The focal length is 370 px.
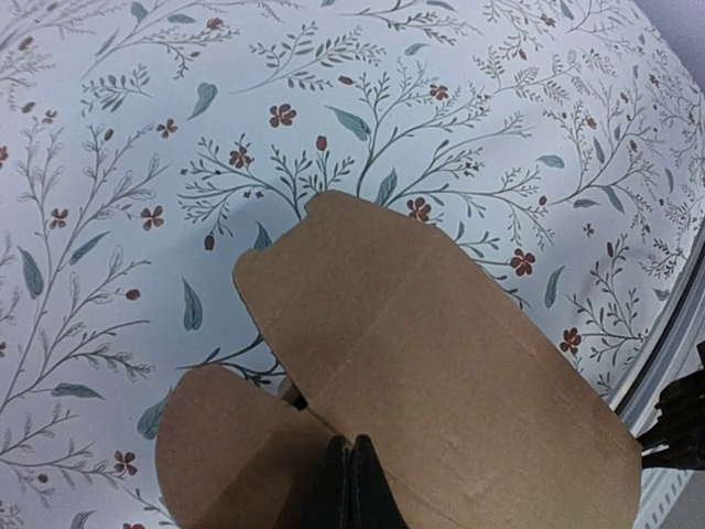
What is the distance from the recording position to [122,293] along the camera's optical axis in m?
0.172

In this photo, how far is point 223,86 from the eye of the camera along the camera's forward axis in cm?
20.3

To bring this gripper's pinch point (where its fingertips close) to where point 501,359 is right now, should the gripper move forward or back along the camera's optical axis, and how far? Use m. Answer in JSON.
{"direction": "forward", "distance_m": 0.024}

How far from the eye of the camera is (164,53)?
7.93 inches

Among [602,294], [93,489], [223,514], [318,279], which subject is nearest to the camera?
[223,514]

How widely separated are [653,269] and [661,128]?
16.7 cm

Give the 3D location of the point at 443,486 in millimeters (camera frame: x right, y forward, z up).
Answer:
(28, 95, -67)

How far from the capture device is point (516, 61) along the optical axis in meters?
0.250

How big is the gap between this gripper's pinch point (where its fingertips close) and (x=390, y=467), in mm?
13

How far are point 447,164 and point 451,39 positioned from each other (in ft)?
0.366

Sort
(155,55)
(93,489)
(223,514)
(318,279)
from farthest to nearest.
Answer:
(155,55), (93,489), (318,279), (223,514)

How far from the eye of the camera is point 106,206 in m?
0.178

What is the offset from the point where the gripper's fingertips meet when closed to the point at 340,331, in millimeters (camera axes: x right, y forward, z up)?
(-3, 19, 31)

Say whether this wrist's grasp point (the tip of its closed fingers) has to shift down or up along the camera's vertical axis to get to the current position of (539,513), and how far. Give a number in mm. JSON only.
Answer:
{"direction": "down", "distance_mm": 35}

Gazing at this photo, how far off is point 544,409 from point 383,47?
233mm

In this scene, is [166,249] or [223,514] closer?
[223,514]

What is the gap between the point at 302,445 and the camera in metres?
0.094

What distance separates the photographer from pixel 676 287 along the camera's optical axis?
0.792 feet

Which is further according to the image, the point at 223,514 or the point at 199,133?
the point at 199,133

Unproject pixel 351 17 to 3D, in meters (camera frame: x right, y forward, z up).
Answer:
(0.002, 0.230, 0.172)

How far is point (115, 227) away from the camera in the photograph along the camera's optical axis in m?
0.177

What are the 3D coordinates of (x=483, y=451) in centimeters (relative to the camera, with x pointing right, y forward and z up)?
(4.2, 10.2, -6.0)

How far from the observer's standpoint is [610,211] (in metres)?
0.238

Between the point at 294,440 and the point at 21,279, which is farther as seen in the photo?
the point at 21,279

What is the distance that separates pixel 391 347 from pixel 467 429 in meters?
0.036

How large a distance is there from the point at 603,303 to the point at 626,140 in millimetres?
158

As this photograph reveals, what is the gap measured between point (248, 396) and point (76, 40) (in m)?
0.279
